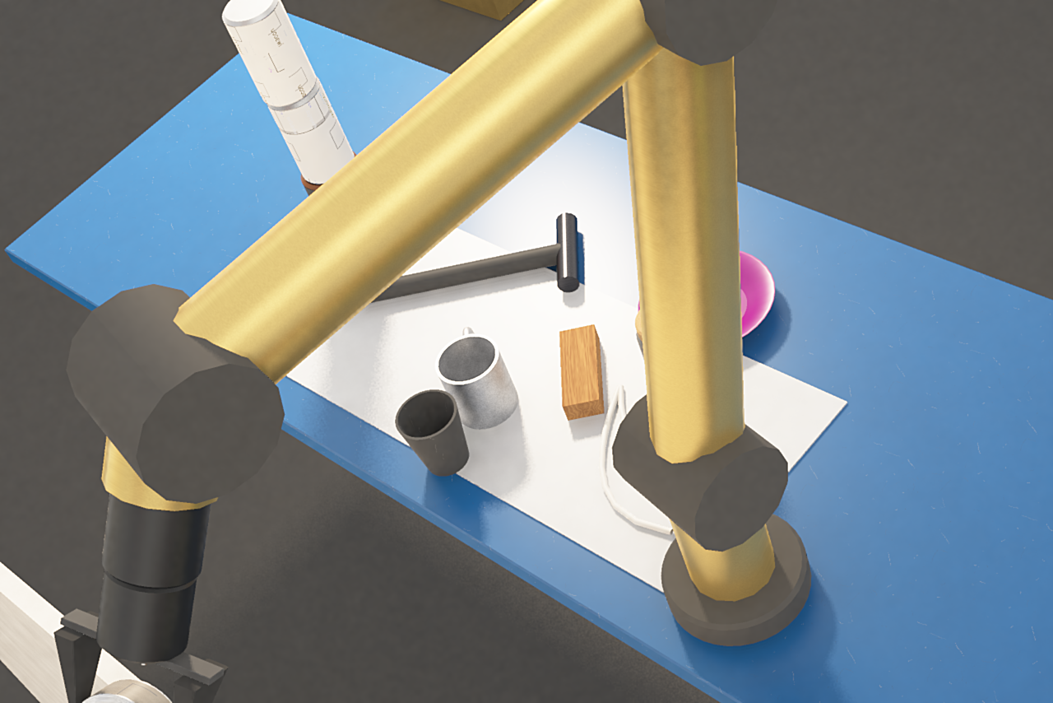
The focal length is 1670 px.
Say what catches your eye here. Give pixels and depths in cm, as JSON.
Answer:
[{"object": "can", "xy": [270, 50], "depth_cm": 184.0}, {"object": "cup", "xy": [433, 430], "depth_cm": 183.5}]

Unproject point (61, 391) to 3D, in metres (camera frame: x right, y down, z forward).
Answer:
(-0.949, 0.081, 3.416)

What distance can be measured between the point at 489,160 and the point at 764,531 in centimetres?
55.8

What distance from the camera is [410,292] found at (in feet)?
6.619

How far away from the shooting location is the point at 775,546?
5.231ft

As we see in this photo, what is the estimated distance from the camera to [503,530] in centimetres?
174.9

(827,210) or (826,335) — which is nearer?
(826,335)

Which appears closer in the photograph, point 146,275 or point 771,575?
point 771,575

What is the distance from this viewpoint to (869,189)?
3.152 m

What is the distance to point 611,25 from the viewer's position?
1134 mm

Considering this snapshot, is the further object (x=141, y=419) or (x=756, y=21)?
(x=756, y=21)

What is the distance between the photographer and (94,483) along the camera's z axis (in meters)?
3.207

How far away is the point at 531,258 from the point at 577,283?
0.234 ft

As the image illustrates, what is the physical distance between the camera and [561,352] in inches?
73.27

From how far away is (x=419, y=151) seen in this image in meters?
1.124

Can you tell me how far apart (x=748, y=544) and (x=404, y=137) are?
22.70 inches

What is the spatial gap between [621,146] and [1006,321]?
0.574m

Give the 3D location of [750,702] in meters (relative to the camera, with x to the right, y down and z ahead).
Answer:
(0.205, 0.321, 1.532)
